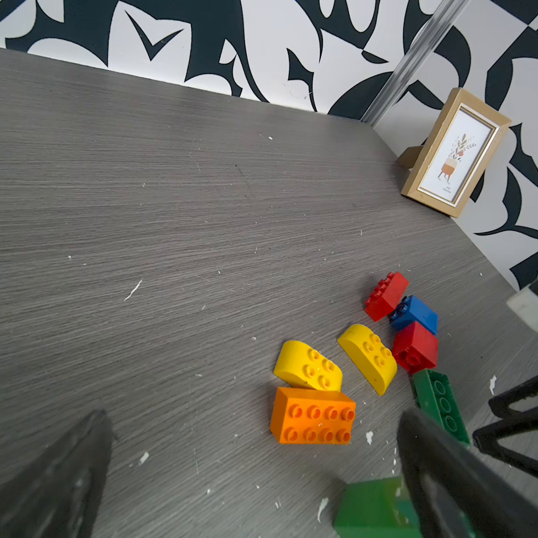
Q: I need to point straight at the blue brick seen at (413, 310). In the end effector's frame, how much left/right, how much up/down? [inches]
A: right by 7.5in; down by 4.7in
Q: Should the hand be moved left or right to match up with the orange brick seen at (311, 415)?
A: right
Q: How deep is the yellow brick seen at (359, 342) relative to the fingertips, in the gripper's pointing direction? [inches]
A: 6.8in
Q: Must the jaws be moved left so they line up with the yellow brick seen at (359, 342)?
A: no
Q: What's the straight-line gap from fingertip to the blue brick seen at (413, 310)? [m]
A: 0.317m
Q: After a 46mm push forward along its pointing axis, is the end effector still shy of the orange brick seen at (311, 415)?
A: yes
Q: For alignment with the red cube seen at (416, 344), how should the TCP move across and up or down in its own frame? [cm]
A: right by 17.6cm; down by 13.1cm
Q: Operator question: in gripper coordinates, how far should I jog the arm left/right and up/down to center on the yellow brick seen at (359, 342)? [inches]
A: right by 4.4in; down by 4.7in
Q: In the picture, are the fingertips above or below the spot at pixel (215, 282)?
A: below
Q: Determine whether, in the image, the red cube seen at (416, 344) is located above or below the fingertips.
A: above
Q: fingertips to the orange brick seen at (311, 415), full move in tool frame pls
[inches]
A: right by 1.8in; down by 4.3in; forward by 3.4in
